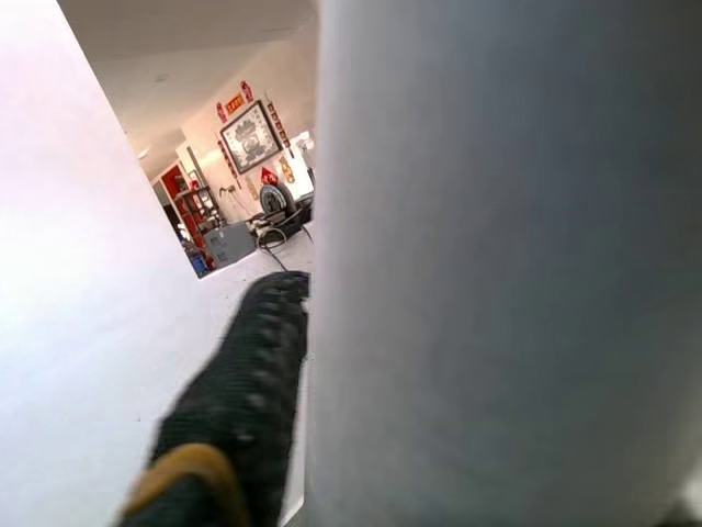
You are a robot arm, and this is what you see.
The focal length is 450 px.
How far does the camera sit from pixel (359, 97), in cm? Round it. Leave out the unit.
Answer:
5
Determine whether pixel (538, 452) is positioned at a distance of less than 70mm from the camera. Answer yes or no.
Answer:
yes
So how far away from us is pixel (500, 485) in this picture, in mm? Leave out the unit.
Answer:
58
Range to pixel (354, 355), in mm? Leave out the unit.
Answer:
58
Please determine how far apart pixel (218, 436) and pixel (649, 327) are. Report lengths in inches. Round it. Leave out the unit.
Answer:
2
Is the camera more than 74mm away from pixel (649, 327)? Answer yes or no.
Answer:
no
